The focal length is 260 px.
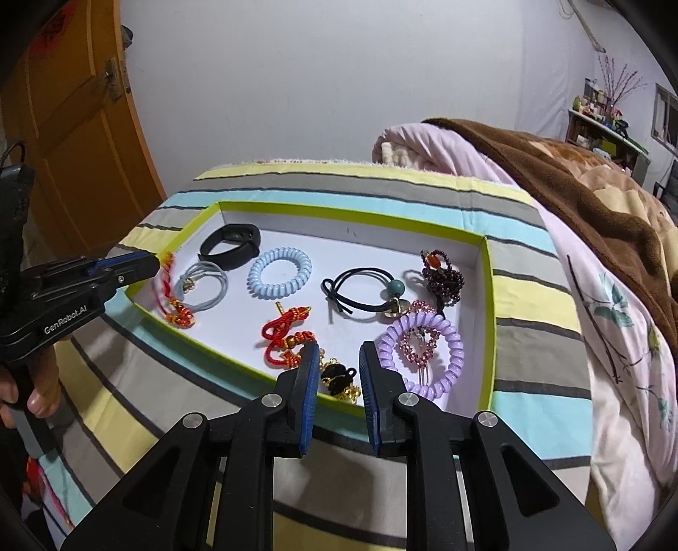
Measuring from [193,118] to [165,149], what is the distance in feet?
0.731

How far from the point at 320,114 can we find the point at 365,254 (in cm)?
112.2

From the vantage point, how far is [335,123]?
3.537ft

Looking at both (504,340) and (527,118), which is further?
(527,118)

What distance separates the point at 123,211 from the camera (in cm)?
82.9

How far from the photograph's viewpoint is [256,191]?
34.1 centimetres

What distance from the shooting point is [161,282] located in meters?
0.200

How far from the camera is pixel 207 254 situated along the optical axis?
24.0 cm

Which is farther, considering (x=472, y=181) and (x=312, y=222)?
(x=472, y=181)

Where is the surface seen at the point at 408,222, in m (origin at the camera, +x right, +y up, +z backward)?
(0.060, 0.052, -0.207)

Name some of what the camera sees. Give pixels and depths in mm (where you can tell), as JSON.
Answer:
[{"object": "bead", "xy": [360, 292], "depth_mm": 198}, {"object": "purple coil tie", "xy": [423, 352]}, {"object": "dark beaded bracelet", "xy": [440, 276]}, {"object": "orange wooden door", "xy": [76, 126]}, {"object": "black fitness band", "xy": [231, 246]}, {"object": "light-blue coil hair tie", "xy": [279, 271]}]

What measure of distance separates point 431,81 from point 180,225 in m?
1.346

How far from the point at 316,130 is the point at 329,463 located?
128.2cm

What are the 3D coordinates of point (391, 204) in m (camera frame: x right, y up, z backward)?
(0.062, 0.092, -0.284)

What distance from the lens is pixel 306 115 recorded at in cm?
102.6

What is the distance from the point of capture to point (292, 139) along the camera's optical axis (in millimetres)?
1100

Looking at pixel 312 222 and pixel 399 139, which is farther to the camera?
pixel 399 139

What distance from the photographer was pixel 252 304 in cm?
19.7
